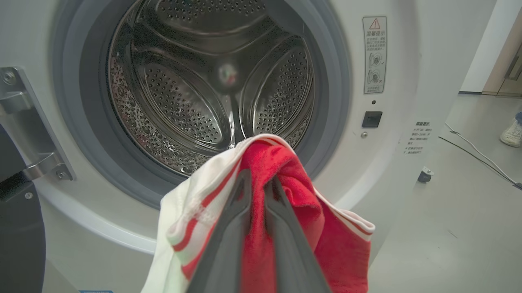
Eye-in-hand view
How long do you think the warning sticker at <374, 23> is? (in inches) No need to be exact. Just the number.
3
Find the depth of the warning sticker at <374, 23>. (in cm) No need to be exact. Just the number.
19
